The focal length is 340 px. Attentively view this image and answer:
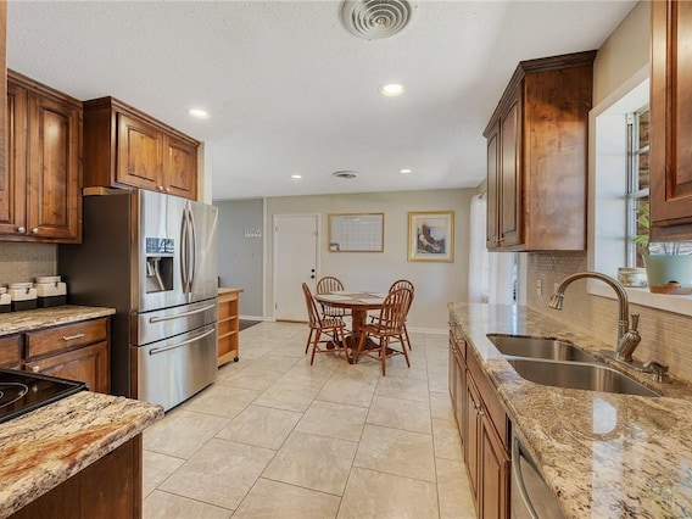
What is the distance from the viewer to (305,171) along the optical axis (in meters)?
4.24

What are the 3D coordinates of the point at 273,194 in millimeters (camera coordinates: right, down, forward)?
(-1284, -1144, 5846)

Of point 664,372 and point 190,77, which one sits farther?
point 190,77

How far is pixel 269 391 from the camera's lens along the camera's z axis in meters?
3.02

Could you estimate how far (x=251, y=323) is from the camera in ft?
19.3

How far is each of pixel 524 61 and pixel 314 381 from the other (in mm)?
2966

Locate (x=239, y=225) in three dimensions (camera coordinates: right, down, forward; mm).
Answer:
(-2016, -630, 6232)

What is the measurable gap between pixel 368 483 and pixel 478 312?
4.60 feet

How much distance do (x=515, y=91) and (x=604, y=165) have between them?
63 cm

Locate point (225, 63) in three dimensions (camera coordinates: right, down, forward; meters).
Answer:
(-0.68, -1.10, 1.86)

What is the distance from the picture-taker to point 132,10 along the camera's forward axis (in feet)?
4.75

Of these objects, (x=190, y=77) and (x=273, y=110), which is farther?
(x=273, y=110)

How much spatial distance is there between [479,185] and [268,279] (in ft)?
12.6

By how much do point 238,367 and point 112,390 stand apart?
1440 millimetres

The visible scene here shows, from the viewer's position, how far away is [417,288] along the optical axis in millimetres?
5492

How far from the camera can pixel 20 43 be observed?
64.5 inches

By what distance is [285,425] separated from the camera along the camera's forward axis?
95.9 inches

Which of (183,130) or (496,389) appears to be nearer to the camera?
(496,389)

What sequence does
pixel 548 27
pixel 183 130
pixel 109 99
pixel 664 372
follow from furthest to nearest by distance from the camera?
pixel 183 130 > pixel 109 99 > pixel 548 27 > pixel 664 372

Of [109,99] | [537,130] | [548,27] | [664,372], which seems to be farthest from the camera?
[109,99]

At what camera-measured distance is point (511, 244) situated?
218 centimetres

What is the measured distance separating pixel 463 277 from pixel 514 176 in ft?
11.4

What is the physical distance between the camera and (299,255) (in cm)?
600
